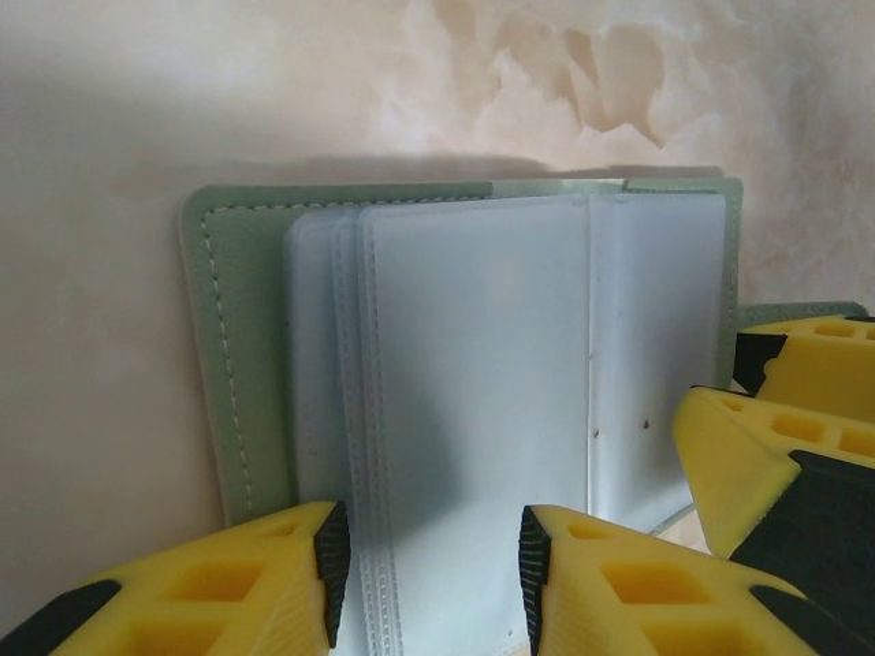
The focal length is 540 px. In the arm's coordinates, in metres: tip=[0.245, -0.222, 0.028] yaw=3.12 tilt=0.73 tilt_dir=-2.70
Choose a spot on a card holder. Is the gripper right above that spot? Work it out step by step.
Card holder: pixel (246, 342)
Spot straight below the gripper: (409, 514)
Error right in the picture ≈ -0.026 m
Error up in the picture ≈ 0.034 m
Picture right, in the arm's axes = (cos(yaw), sin(yaw)) = (cos(3.12), sin(3.12)) = (-1.000, 0.022)
Picture up, in the arm's axes = (-sin(yaw), cos(yaw)) = (-0.022, -1.000)
Move = error right · picture right + error up · picture up = -0.026 · (-1.000, 0.022) + 0.034 · (-0.022, -1.000) = (0.025, -0.035) m
Target = tip + move = (0.245, -0.222) + (0.025, -0.035) = (0.270, -0.257) m
Distance to move = √(0.025² + (-0.035)²) = 0.043 m
Lined up (within 0.02 m)? 0.043 ≥ 0.02, so no
